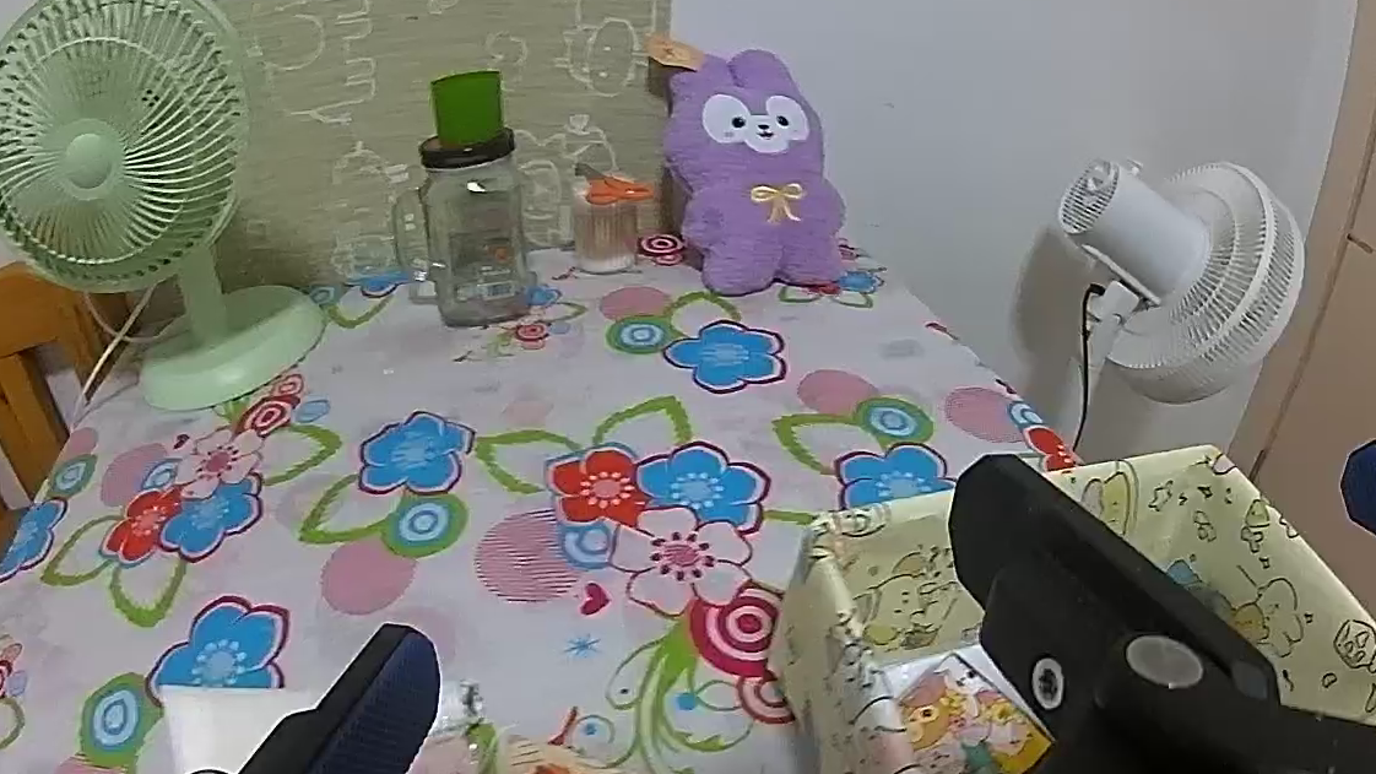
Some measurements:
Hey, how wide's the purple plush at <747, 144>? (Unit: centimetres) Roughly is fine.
11
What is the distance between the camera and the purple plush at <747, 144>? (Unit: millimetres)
579
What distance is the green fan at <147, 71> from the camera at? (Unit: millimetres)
299
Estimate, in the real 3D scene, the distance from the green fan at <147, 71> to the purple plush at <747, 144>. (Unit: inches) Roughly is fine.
18
